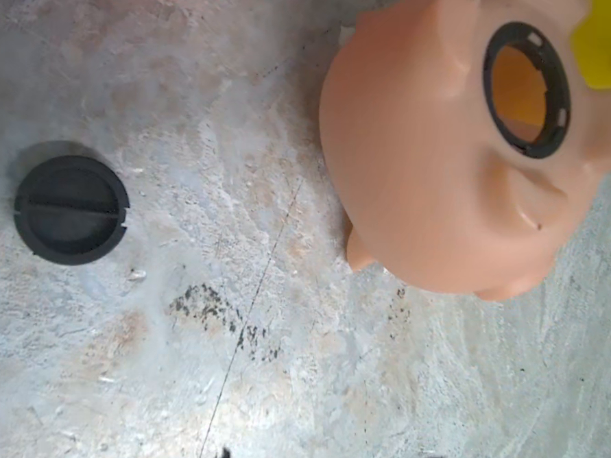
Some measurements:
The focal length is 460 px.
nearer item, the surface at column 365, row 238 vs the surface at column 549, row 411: The surface at column 365, row 238.
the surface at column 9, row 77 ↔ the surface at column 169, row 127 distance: 5.3 centimeters.
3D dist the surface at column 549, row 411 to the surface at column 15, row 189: 37.7 centimeters.
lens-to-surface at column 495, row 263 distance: 16.0 centimeters.
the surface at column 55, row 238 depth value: 16.4 centimeters.
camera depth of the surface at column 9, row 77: 15.6 centimeters.
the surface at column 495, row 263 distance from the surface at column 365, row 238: 4.9 centimeters.
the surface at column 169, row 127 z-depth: 18.4 centimeters.
